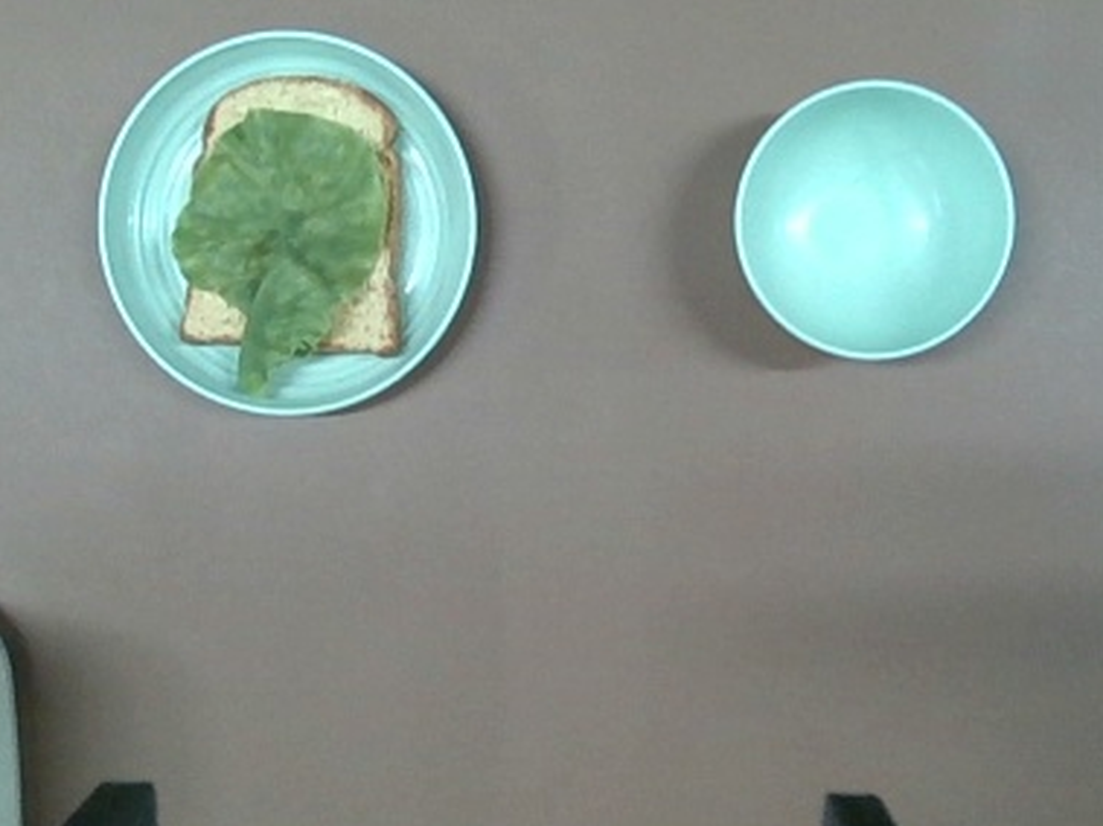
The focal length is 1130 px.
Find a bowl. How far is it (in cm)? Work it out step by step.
Pixel: (874, 205)
Endpoints: (734, 221), (1014, 221)
Size in pixels = 1014 − 734 = 280 px
Real size ≈ 13.5 cm
Depth = focal length × real size / size in pixels = 1130 × 13.5 / 280 = 54.5 cm
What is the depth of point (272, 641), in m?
0.623
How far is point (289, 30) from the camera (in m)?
0.606
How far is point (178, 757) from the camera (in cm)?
62.8
